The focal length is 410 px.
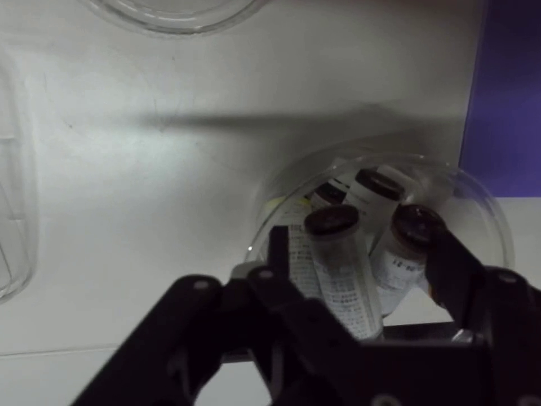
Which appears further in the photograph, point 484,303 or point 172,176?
point 172,176

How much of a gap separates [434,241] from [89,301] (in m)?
0.197

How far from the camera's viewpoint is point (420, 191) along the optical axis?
0.236 meters

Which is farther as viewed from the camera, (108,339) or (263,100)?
(108,339)

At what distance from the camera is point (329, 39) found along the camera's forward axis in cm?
20.8

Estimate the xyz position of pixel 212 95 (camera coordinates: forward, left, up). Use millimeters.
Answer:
(213, 30, 55)

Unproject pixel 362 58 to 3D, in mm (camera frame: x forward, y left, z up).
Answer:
(212, -48, 75)

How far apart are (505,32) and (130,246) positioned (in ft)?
0.764

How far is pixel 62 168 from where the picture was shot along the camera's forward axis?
0.721 feet

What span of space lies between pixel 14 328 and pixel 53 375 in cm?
4.0

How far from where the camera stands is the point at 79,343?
25.6 cm

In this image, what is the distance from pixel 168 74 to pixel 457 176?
0.169m

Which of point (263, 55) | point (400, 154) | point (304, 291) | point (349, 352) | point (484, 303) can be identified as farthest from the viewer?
point (400, 154)

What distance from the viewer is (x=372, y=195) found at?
0.667ft

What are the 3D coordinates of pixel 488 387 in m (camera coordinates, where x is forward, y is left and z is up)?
(0.081, -0.044, -0.037)

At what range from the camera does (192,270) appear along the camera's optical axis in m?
0.246

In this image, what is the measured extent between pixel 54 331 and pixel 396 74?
0.807 feet

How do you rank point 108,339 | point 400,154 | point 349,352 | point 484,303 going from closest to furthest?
point 349,352 → point 484,303 → point 400,154 → point 108,339

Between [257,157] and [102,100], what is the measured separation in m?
0.083

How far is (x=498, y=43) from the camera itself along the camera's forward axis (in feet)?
0.700

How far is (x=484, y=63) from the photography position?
216mm

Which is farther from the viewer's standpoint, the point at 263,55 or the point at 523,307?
the point at 263,55

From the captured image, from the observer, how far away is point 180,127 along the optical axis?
217 millimetres
